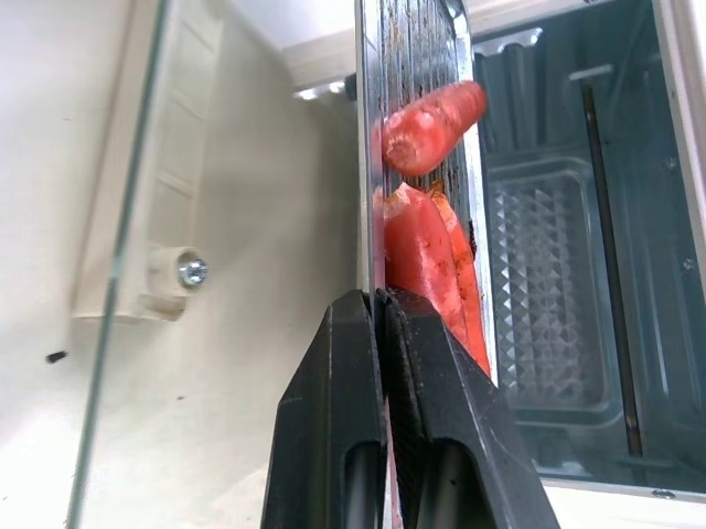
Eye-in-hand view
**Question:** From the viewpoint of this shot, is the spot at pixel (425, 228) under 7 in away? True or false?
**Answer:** true

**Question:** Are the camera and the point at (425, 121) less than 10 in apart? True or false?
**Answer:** true

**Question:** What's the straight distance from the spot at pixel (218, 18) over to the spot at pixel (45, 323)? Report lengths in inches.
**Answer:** approx. 6.6 in

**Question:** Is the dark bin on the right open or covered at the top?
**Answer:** Open at the top

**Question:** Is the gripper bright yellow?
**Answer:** No, the gripper is black.

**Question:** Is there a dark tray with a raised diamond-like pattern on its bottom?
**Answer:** Yes, there is a dark tray with a raised pattern on its bottom.

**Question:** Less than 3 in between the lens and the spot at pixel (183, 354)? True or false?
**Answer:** false

